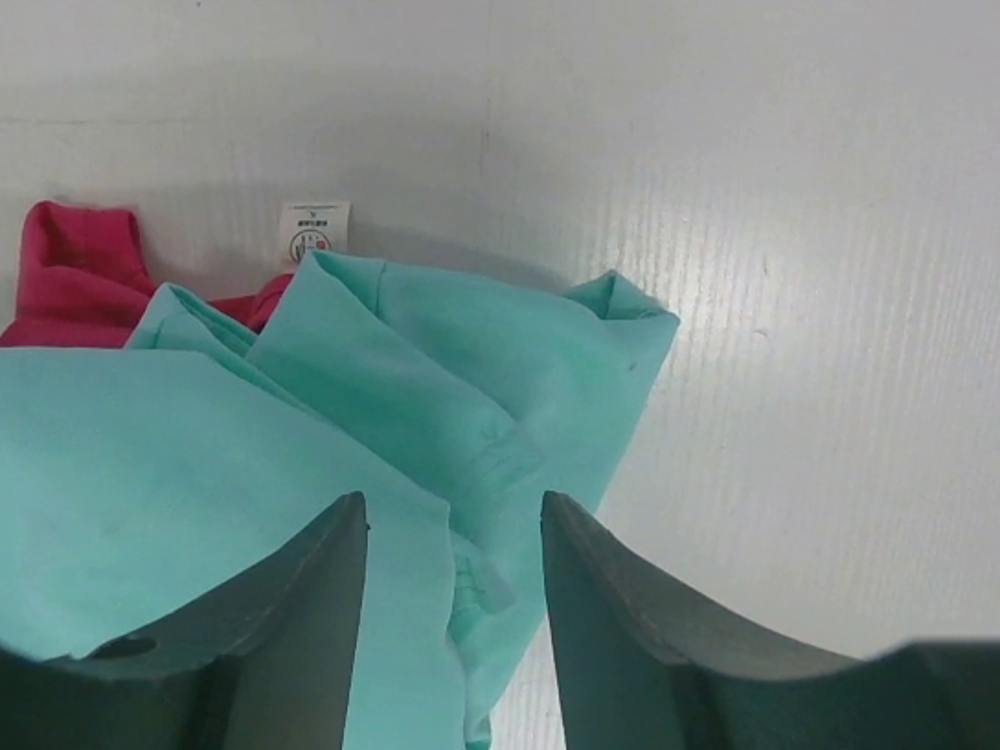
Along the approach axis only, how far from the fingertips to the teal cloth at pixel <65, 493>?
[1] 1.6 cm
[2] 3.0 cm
2
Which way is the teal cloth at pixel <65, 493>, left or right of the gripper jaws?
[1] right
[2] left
2
